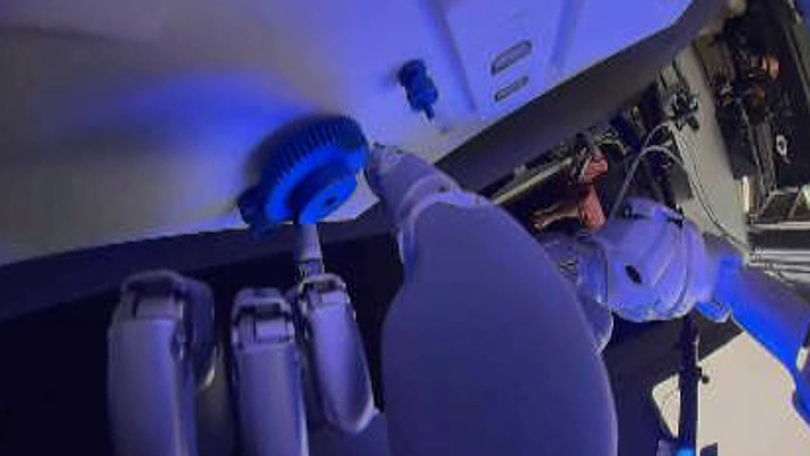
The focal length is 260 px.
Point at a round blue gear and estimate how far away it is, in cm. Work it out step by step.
Pixel: (313, 173)
Edges: (256, 228), (358, 127)
Size in the image = sqrt((358 - 256)**2 + (228 - 127)**2) = 144 px
Real size ~ 7.2 cm
Depth = focal length * real size / size in the image = 260 * 7.2 / 144 = 13.0 cm
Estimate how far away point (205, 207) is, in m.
0.125
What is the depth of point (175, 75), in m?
0.055
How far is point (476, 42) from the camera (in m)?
0.093
